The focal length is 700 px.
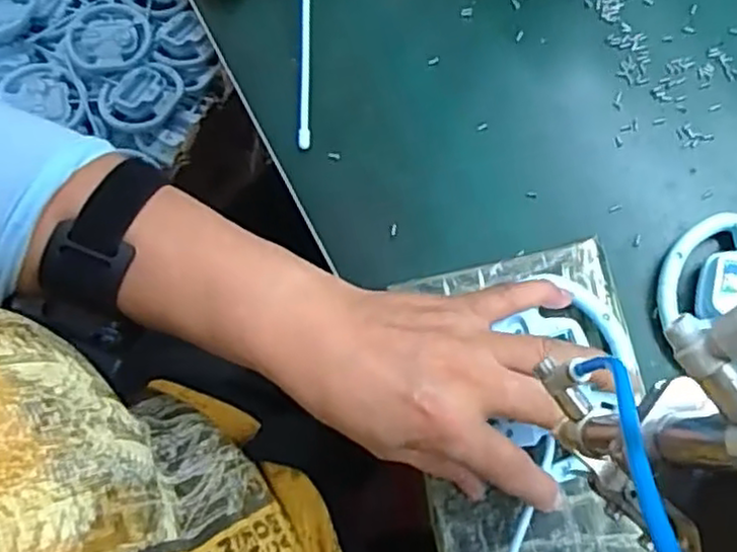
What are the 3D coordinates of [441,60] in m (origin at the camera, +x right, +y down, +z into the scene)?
(0.048, -0.141, 0.443)

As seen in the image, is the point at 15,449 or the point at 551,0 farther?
the point at 551,0

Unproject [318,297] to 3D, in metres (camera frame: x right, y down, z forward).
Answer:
(-0.021, 0.009, 0.326)

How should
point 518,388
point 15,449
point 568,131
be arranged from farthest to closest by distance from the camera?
point 568,131
point 518,388
point 15,449

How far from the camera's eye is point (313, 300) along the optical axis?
324 millimetres

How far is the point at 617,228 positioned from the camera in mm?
403

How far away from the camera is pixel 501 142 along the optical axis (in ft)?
1.40

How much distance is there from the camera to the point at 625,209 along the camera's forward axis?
0.40 metres

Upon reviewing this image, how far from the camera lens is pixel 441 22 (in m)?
0.45

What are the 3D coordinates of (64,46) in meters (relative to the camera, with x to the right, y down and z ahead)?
(-0.392, -0.305, 0.950)

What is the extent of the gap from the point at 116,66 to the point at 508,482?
2.636 ft

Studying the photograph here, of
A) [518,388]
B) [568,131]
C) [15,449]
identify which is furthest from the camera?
[568,131]

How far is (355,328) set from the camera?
0.32 metres

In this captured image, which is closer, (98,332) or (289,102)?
(98,332)

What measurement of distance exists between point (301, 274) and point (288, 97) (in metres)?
0.16

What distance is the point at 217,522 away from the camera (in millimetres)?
307

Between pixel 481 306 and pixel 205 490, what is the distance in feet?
0.48

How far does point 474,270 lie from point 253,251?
12.4 cm

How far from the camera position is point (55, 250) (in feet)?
1.04

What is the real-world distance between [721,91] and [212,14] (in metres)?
0.33

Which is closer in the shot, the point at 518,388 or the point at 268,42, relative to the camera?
the point at 518,388

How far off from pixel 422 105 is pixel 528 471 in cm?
23.3

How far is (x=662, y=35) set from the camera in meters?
0.42
